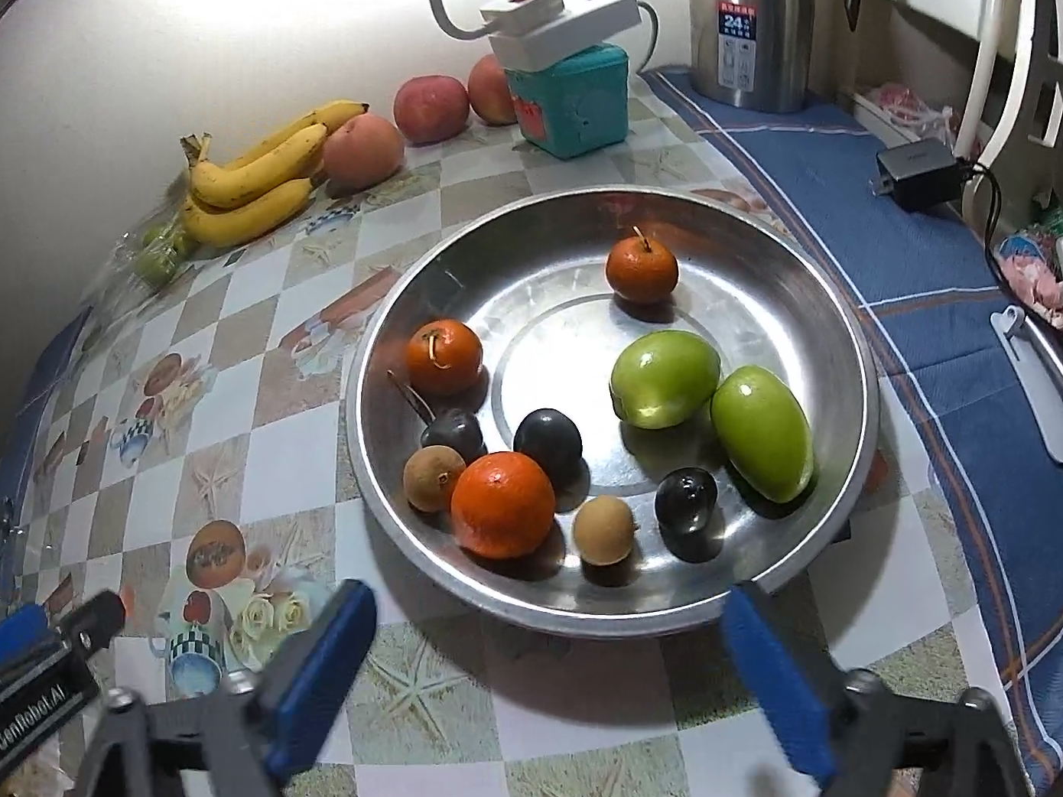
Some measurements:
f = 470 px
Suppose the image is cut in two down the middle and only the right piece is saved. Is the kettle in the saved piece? Yes
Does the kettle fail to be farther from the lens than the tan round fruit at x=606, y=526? No
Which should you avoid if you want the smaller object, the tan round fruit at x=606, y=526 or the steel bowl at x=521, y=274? The steel bowl
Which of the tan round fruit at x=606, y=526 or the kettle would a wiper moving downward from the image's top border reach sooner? The kettle
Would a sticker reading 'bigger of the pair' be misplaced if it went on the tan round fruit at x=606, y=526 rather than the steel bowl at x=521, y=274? Yes
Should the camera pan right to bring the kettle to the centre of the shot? Yes
